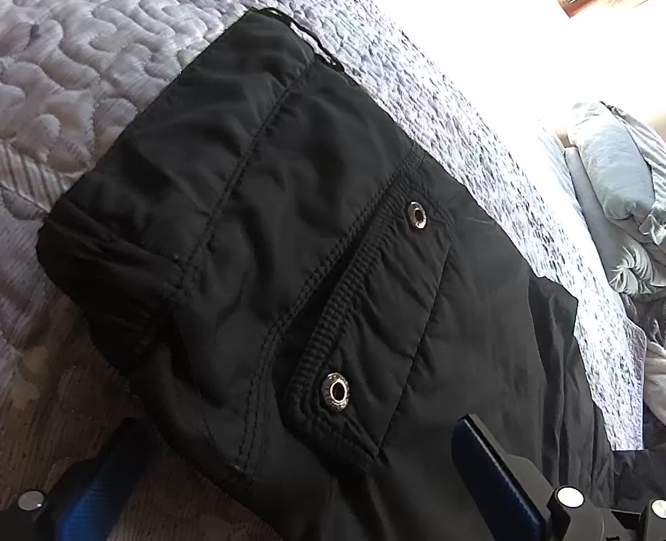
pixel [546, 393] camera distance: 23.3 centimetres.
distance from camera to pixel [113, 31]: 14.4 centimetres.
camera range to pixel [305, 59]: 13.8 centimetres.
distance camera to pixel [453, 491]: 13.4 centimetres.
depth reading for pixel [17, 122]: 10.4 centimetres.
